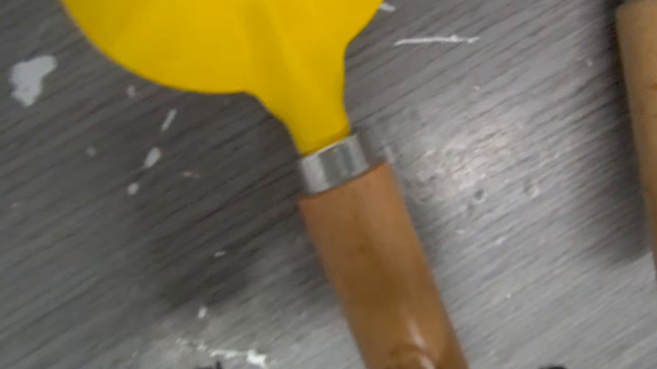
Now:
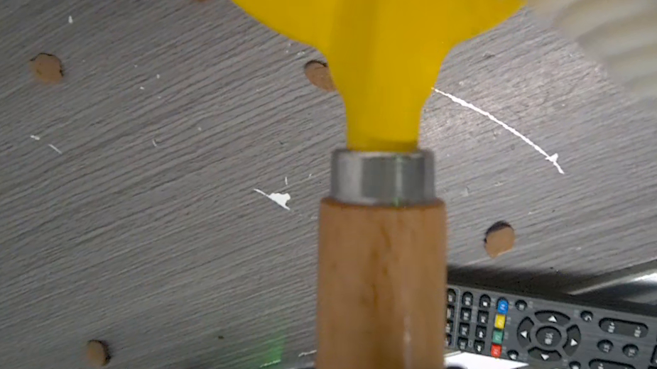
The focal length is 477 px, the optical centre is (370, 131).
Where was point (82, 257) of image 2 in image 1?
out of view
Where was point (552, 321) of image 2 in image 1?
out of view
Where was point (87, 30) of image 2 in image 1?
out of view
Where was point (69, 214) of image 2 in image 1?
out of view
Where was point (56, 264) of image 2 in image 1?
out of view
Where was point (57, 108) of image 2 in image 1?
out of view
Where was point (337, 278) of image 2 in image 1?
moved
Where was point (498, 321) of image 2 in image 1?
out of view
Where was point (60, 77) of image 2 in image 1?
out of view
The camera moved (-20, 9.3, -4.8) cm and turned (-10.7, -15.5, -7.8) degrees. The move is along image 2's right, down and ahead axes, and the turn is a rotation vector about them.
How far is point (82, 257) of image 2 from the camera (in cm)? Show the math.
Same point in image 1: out of view, so can't triangulate
Depth by eye ≈ 27.2 cm
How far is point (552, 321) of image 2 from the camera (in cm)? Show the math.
Same point in image 1: out of view, so can't triangulate
Depth by eye ≈ 23.8 cm
